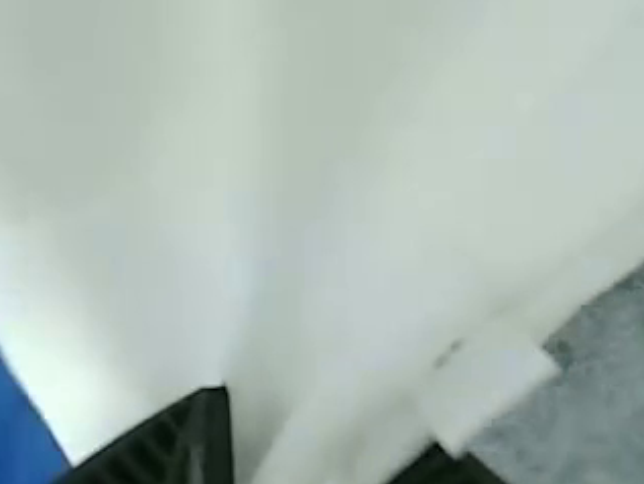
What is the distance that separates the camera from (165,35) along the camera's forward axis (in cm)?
14.3

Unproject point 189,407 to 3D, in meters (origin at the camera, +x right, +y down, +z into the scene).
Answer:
(-0.018, 0.022, 0.123)

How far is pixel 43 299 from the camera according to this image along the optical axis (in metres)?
0.151

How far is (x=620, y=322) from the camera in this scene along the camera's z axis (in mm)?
167

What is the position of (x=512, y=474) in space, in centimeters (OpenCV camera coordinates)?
(3.7, 4.5, 17.9)

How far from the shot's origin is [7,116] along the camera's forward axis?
0.477 feet

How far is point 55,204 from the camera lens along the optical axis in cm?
14.9

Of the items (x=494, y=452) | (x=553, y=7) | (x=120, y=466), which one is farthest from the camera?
(x=494, y=452)

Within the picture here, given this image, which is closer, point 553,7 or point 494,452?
point 553,7

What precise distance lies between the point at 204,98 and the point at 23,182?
1.29 inches

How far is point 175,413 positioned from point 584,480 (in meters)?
0.093

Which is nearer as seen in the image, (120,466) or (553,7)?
(120,466)

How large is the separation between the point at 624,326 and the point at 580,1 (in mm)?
63

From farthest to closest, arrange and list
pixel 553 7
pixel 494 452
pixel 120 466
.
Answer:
pixel 494 452, pixel 553 7, pixel 120 466

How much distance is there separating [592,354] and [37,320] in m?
0.099

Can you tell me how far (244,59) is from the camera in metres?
0.143

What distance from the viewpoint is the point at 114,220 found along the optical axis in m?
0.149

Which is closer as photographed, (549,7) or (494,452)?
(549,7)

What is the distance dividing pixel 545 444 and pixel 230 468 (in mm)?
75

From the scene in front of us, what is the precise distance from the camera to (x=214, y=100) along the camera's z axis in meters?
0.145

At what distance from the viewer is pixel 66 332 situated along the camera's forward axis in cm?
15.2

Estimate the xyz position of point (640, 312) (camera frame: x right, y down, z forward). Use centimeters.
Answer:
(5.7, 1.3, 16.7)
